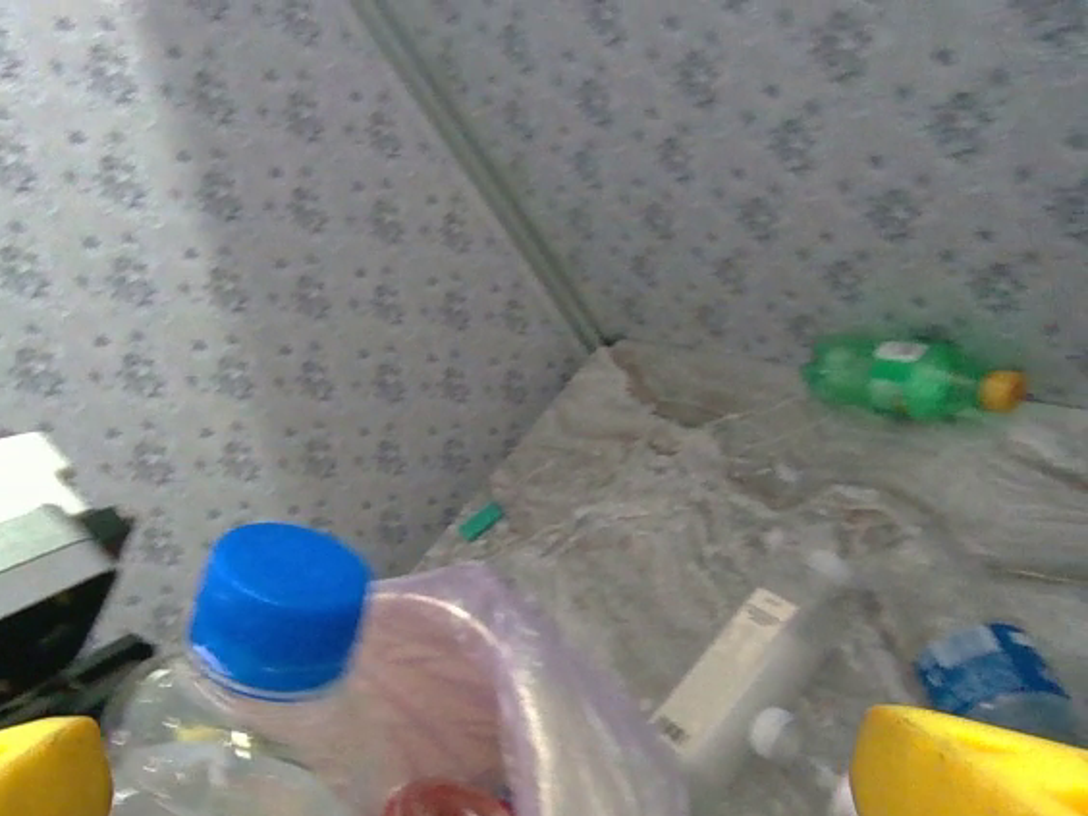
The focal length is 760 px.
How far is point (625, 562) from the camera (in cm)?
69.2
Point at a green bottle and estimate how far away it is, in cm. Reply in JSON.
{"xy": [905, 375], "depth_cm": 57.5}
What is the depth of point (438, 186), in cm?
82.6
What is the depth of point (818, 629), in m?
0.516
